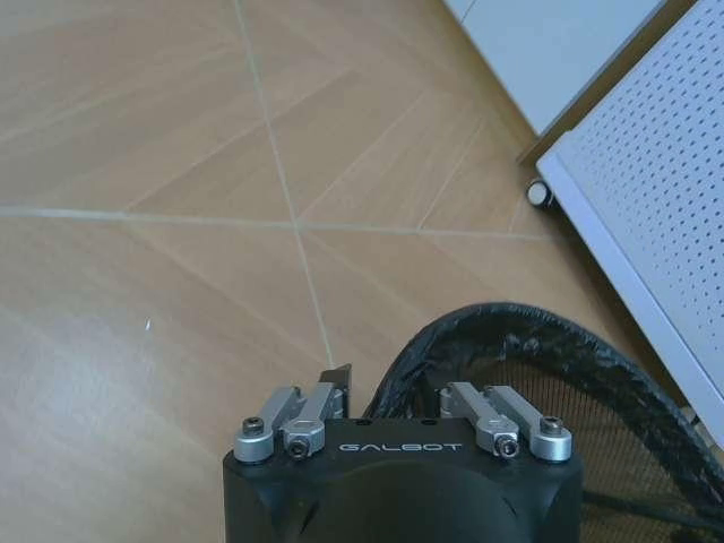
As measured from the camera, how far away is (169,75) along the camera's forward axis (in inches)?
24.96

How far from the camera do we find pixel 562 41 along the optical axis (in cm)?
81.9

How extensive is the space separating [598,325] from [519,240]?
0.192 meters

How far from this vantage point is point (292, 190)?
23.98 inches

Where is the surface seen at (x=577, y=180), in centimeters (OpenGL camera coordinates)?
(37.4, 17.1, -77.0)

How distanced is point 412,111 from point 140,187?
0.548 m

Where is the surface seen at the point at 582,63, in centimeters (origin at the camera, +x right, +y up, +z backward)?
(39.1, 38.4, -78.7)

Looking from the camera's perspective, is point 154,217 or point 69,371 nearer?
point 69,371

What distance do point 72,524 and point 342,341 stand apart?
287mm

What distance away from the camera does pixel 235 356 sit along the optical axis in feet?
1.471

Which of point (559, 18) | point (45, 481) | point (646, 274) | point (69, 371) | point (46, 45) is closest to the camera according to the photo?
point (45, 481)

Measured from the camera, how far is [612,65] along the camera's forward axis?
0.749 m

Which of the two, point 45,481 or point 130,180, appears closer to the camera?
point 45,481

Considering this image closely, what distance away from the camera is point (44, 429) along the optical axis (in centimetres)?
35.2

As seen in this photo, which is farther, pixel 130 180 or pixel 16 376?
pixel 130 180

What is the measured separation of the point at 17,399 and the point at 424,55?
1.014 metres

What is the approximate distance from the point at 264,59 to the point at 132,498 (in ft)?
2.230

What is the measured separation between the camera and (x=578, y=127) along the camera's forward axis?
76.9 centimetres

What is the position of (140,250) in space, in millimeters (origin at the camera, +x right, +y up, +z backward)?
(-236, 30, -469)

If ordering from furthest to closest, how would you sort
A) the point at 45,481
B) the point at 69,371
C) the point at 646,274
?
1. the point at 646,274
2. the point at 69,371
3. the point at 45,481

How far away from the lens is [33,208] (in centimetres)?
44.5

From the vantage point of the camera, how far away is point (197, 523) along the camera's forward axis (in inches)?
14.14

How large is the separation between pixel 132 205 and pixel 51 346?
179 mm
